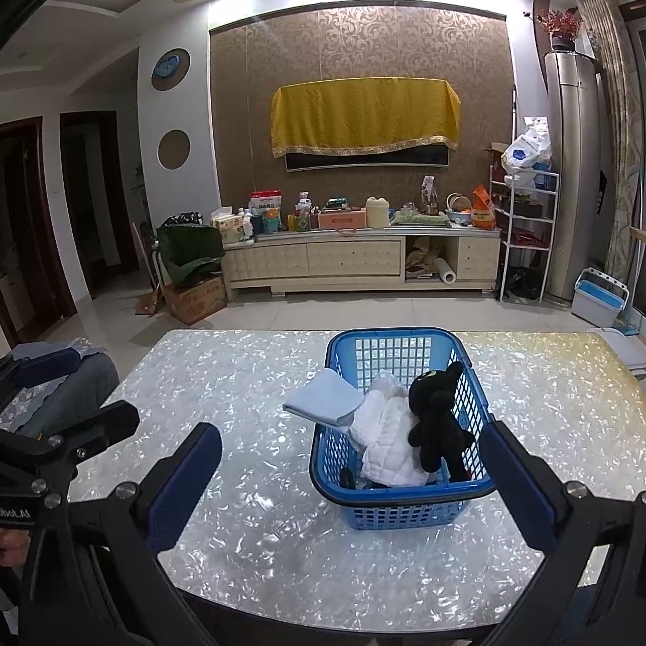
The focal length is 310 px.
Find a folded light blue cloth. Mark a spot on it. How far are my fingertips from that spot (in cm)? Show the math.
Where the fingertips would meet: pixel (353, 420), depth ≈ 12.9 cm
Folded light blue cloth: pixel (324, 398), depth ≈ 30.9 cm
Forward = object depth - fingertip depth = 30.9 - 12.9 = 18.0 cm
Right of the fingertips ≈ -2.8 cm
Down from the fingertips ≈ 2.7 cm
Distance = √(forward² + right² + down²) = √(18.0² + (-2.8)² + 2.7²) = 18.4 cm
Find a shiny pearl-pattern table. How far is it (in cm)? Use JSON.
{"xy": [249, 375], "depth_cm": 56.9}
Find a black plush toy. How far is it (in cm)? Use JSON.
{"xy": [437, 420], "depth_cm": 32.9}
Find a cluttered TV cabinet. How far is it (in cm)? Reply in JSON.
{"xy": [359, 260], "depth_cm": 175.2}
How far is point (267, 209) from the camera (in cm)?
169.0
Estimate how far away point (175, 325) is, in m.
1.70
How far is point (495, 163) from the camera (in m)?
1.58
